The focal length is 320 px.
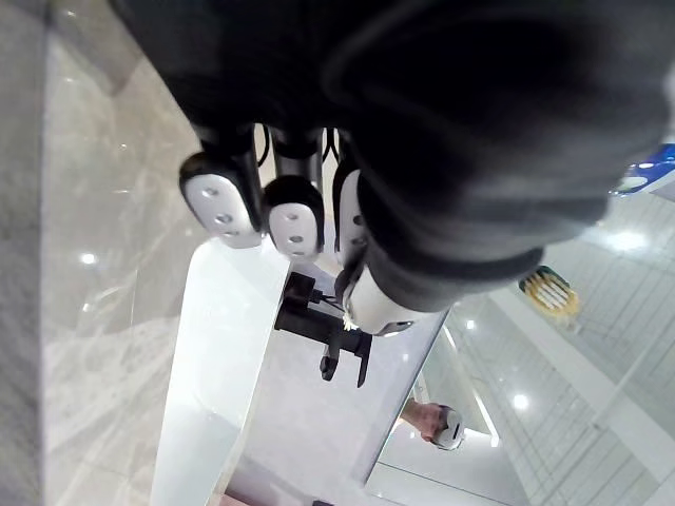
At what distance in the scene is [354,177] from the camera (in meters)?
0.087

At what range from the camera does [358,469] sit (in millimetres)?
749

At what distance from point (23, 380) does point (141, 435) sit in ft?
0.316

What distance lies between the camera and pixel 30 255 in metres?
0.073

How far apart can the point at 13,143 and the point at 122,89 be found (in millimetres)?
28

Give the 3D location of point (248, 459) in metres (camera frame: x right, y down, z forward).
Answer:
(-0.230, 0.449, 0.746)

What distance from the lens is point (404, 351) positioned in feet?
2.164

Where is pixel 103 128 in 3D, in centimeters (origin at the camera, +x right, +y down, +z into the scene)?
(-6.1, -3.4, 8.0)

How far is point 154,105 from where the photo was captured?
0.095 meters

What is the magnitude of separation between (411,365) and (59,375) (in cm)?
63.9

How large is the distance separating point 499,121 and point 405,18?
2.1cm

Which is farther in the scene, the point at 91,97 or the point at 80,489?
the point at 80,489

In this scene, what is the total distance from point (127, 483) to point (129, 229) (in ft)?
0.460

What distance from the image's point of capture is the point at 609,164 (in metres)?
0.056

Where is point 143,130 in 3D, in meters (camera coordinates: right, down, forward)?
(-0.060, -0.039, 0.094)

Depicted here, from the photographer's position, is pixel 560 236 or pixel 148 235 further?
pixel 148 235

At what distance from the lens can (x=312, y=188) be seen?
10.0 centimetres

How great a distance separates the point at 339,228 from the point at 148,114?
0.064 metres

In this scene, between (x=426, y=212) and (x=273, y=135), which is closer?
(x=426, y=212)

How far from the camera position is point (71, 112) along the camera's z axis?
7.0cm

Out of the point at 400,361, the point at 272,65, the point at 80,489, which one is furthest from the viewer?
the point at 400,361

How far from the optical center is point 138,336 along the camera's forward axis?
13.0cm

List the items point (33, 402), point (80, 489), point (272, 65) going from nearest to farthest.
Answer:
1. point (272, 65)
2. point (33, 402)
3. point (80, 489)
